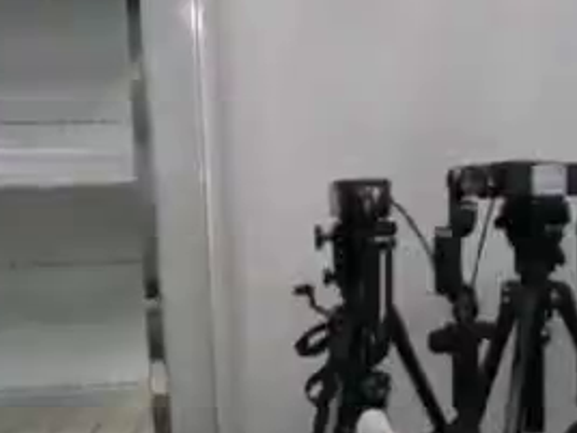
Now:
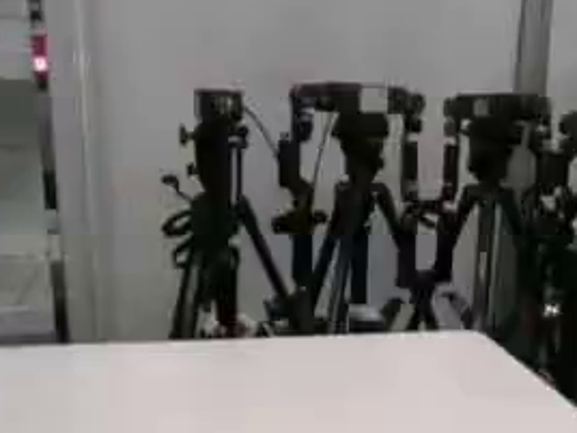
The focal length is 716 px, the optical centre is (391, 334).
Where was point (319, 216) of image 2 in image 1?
[485, 326]
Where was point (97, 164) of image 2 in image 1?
[225, 273]
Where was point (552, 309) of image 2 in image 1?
out of view
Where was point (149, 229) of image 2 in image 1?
[281, 342]
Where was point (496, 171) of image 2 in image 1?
out of view
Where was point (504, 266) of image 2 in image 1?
out of view
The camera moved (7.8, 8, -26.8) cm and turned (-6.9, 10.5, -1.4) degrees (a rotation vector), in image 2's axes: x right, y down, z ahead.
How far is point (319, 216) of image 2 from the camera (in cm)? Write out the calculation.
In image 1: (485, 326)
Lens distortion: small
Corrected for the turn = (485, 326) rotated by (6.9, -10.5, 1.4) degrees = (355, 240)
Parallax in x = 355 - 319 = 36 px
Pixels from centre = 355 - 391 = -36 px
Depth = (focal length · move right - pixels from centre · move ahead) / parallax = (716 · 7.8 - (-36) · (-26.8)) / 36 = (5584.8 - 964.8) / 36 = 4620 / 36 = 128.3 cm
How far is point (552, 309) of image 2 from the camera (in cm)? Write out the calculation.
In image 1: out of view, so can't triangulate
Depth ≈ 134.0 cm
